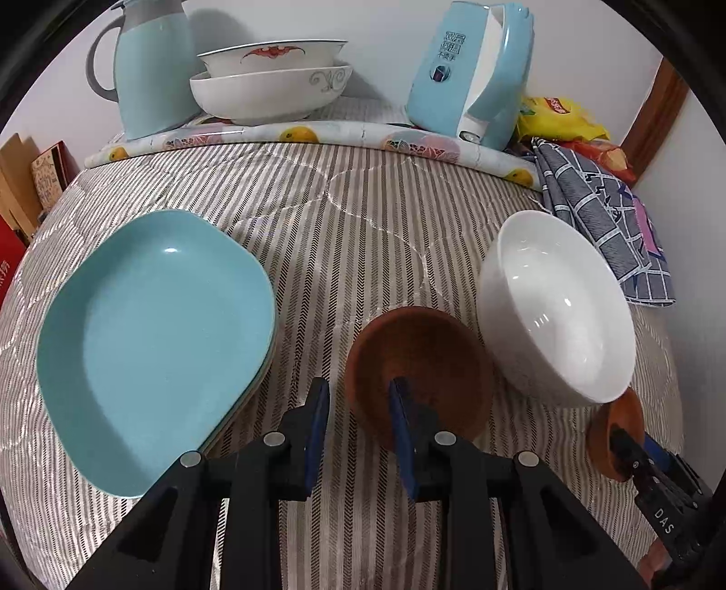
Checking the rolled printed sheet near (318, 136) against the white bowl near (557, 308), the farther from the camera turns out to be the rolled printed sheet.
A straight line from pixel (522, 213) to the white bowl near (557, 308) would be 7.5 centimetres long.
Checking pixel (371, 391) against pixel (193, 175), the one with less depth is pixel (371, 391).
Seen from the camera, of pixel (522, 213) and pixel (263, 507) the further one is pixel (522, 213).
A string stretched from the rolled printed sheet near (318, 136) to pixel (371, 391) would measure 23.9 centimetres.
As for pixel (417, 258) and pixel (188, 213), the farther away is pixel (417, 258).
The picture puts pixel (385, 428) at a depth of 11.1 centimetres.
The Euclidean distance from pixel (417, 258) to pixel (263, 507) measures 17.2 centimetres.
